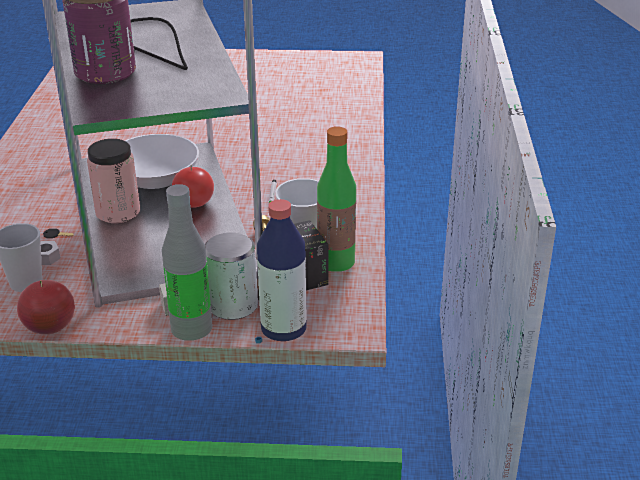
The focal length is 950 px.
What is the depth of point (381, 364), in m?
1.337
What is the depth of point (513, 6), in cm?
472.9
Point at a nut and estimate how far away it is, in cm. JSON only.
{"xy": [49, 252], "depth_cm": 149.7}
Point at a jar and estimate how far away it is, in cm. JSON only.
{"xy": [113, 180], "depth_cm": 152.6}
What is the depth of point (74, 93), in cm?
133.5
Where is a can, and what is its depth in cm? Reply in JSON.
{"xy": [232, 275], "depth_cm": 133.6}
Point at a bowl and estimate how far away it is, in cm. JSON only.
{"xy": [161, 158], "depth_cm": 174.0}
